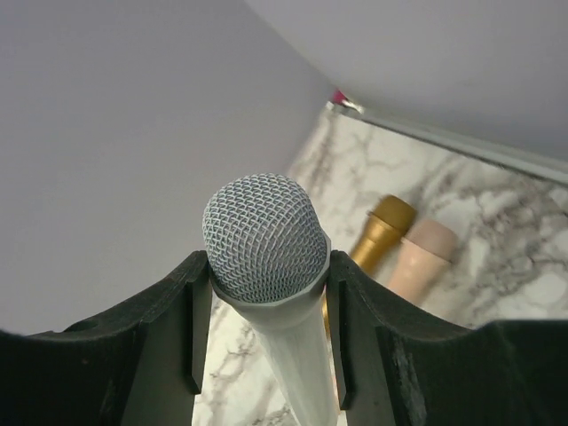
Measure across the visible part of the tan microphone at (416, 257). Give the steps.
True span ≈ 4.6 cm
Opposite edges: (400, 247), (441, 272)
Apparent span = sqrt((441 - 400)^2 + (272 - 247)^2) = 48 px
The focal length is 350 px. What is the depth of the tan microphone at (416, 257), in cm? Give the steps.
Distance from the camera = focal length * true span / apparent span = 350 * 4.6 / 48 = 33.5 cm
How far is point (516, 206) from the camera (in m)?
0.34
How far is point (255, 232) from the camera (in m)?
0.11
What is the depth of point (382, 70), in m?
0.40
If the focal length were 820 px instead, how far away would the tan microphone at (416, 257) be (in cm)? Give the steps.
Distance from the camera = focal length * true span / apparent span = 820 * 4.6 / 48 = 78.6 cm
